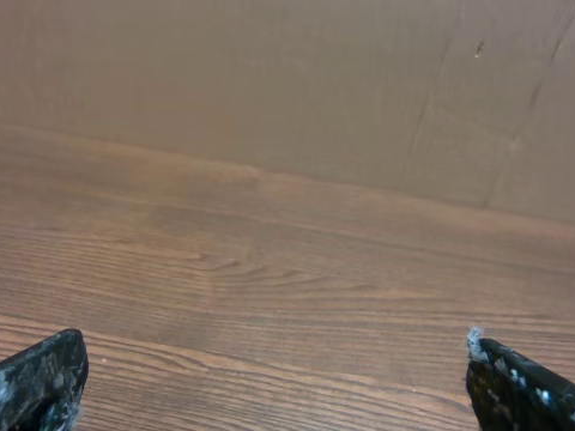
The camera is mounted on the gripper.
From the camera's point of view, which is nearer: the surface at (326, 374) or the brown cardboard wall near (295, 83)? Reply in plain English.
Between the brown cardboard wall near (295, 83) and the surface at (326, 374), the nearer to the camera turns out to be the surface at (326, 374).
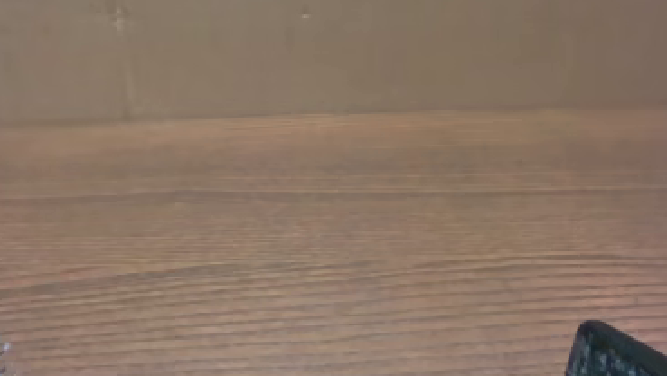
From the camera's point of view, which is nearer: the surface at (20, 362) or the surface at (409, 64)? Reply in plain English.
Between the surface at (409, 64) and the surface at (20, 362), the nearer to the camera turns out to be the surface at (20, 362).
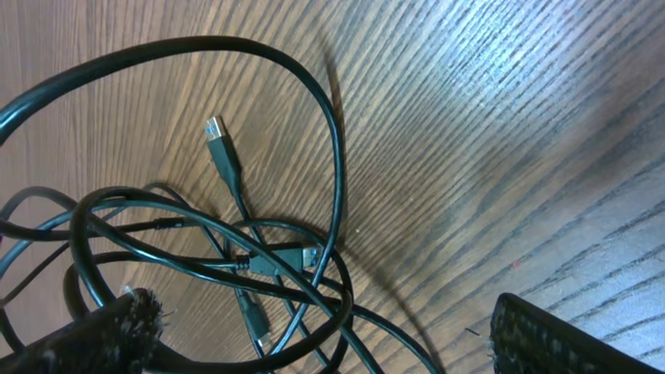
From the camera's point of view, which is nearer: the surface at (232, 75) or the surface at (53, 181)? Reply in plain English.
Between the surface at (53, 181) and the surface at (232, 75), the nearer to the camera turns out to be the surface at (232, 75).
